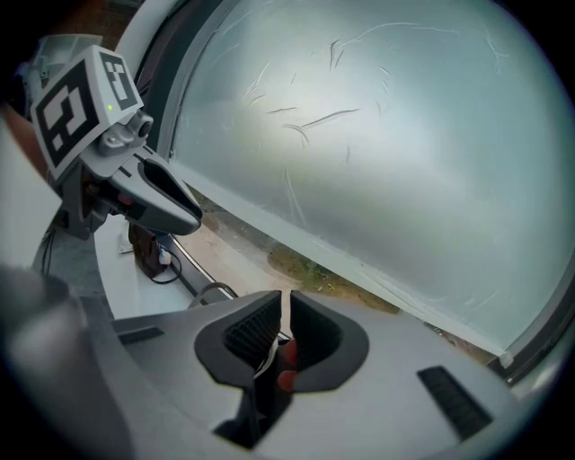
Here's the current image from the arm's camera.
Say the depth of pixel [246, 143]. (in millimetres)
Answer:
237 mm
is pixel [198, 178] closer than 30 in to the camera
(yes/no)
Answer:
Yes
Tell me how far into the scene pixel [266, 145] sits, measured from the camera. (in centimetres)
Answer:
22 cm
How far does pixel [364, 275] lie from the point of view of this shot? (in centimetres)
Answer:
21 cm
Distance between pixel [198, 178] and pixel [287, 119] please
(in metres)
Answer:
0.29 m
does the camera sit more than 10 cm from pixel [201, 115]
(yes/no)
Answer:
Yes
